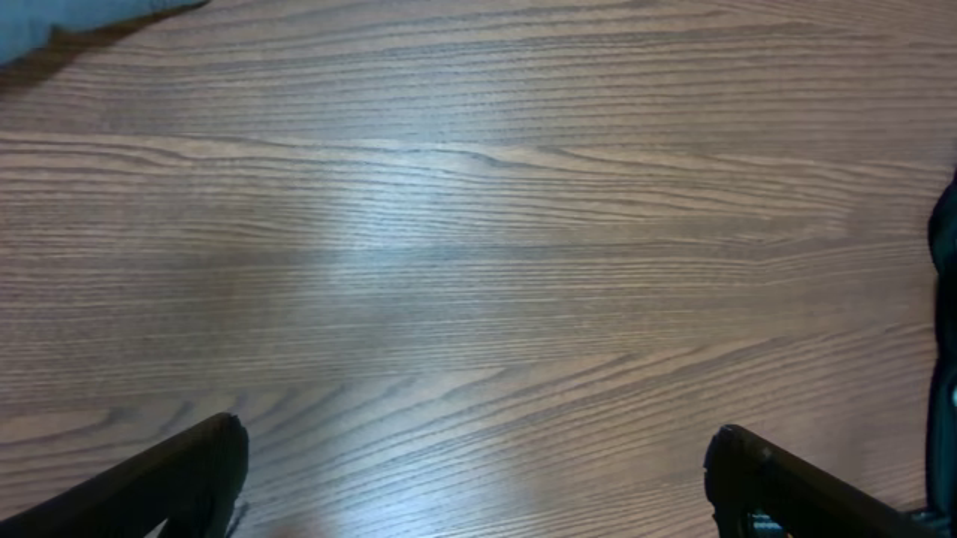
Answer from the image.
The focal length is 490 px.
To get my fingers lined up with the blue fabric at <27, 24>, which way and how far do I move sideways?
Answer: Left by 8.2 inches.
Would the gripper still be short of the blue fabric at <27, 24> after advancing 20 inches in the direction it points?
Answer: No.
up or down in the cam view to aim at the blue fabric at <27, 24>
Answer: Up.
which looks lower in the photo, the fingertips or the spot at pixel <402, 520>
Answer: The spot at pixel <402, 520>.
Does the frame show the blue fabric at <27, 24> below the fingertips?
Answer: No.
